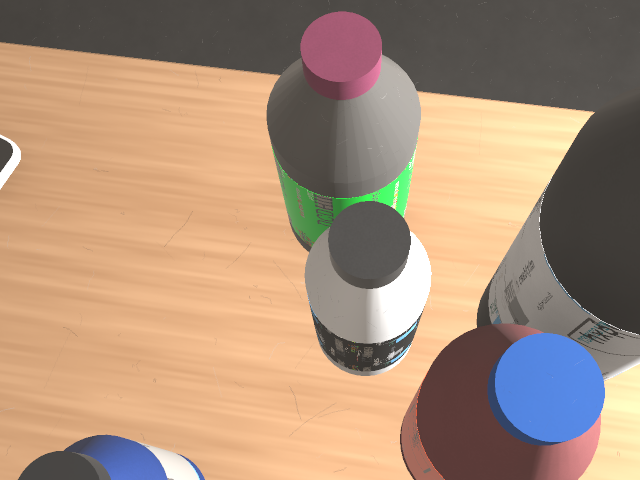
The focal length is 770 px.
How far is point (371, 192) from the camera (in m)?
0.333
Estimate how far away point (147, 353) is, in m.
0.414
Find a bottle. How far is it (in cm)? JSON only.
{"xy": [342, 125], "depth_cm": 30.0}
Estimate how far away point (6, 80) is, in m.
0.475
